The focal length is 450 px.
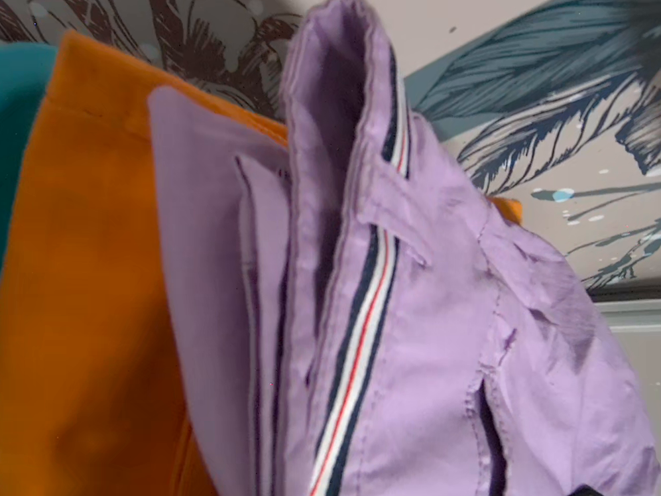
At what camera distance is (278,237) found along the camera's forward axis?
9.6 cm

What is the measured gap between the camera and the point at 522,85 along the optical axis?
30.3 centimetres

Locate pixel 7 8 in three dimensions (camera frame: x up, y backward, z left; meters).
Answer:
(0.110, -0.207, 0.159)

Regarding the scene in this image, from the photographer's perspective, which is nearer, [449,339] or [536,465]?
[449,339]

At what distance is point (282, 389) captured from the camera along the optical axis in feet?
0.27

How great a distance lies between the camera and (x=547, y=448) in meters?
0.23

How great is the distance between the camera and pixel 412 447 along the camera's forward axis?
155 millimetres

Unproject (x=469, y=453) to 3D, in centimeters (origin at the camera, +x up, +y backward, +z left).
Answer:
(-7.8, -18.3, -5.5)

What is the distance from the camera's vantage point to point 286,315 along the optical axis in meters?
0.09

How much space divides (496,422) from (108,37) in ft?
0.86

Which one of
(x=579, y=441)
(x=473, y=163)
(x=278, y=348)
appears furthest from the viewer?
(x=473, y=163)

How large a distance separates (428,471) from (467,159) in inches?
10.95

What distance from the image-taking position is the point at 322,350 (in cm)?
9.3

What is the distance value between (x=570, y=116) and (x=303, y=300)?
0.31m

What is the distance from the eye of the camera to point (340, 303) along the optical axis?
101 mm

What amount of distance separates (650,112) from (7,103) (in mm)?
376

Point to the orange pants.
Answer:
[83, 338]
